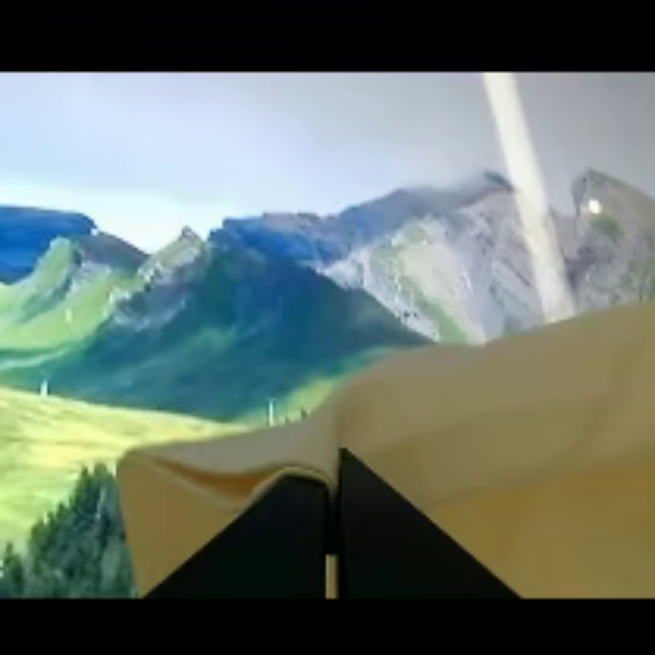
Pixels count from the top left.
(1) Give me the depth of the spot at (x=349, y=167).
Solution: 16.9 in
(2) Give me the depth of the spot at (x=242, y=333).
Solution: 14.4 in
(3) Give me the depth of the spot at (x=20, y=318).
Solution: 12.8 in
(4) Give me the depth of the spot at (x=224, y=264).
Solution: 14.8 in
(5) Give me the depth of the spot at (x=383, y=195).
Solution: 17.0 in
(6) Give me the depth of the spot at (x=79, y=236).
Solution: 13.8 in
